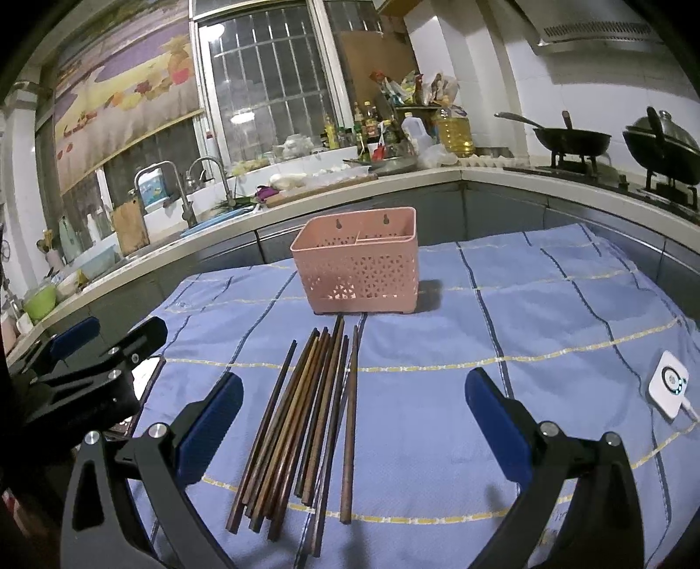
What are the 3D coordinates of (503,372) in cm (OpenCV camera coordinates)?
(15.1, 7.3, 23.3)

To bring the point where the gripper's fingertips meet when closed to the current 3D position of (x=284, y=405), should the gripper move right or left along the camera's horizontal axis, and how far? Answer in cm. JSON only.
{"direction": "left", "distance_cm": 7.2}

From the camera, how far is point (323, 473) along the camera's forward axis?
19.0cm

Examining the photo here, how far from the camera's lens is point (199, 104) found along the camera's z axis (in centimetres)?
92.2

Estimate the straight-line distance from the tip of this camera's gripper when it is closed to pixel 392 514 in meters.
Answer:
0.13

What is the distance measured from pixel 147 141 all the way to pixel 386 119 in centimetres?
126.1

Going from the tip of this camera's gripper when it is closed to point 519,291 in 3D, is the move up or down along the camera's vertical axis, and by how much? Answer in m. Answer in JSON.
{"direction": "up", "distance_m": 0.047}

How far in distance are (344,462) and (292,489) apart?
0.05 meters

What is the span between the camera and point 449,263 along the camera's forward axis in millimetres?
457

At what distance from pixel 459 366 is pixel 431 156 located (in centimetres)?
100.2

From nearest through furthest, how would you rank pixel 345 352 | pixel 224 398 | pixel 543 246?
pixel 224 398, pixel 345 352, pixel 543 246

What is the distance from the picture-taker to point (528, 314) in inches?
11.43

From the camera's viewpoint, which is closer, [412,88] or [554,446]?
[554,446]

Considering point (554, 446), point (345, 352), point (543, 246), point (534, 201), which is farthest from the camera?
point (534, 201)

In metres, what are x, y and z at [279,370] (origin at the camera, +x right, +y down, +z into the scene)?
(-0.087, 0.085, 0.303)

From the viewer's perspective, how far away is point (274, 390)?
10.81 inches

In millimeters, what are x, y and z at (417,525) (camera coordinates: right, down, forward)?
(47, 165, 140)

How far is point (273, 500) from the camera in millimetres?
170

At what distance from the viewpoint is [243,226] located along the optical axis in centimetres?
72.9

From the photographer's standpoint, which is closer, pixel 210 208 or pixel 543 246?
pixel 543 246

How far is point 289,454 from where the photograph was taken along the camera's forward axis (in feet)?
0.68

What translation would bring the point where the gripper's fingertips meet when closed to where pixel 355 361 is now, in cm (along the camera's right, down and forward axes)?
(0.2, 3.3, 16.8)

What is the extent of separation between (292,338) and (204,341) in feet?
0.51

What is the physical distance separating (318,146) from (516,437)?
1.44 metres

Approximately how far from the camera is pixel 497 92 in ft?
2.81

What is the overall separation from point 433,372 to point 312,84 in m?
1.65
